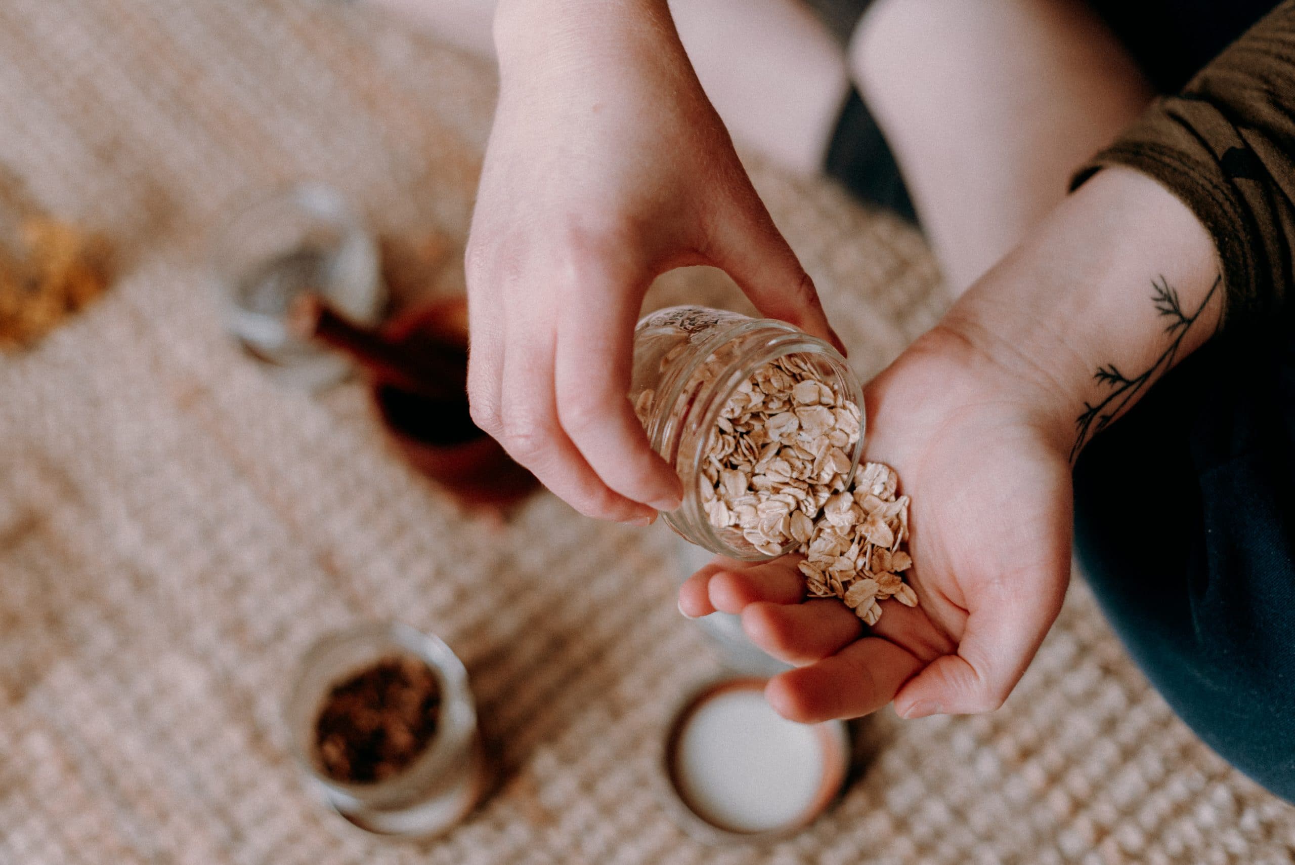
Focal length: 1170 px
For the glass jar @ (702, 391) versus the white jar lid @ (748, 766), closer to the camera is the glass jar.
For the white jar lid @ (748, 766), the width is 6.5 cm.
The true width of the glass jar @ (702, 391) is 6.3 cm.
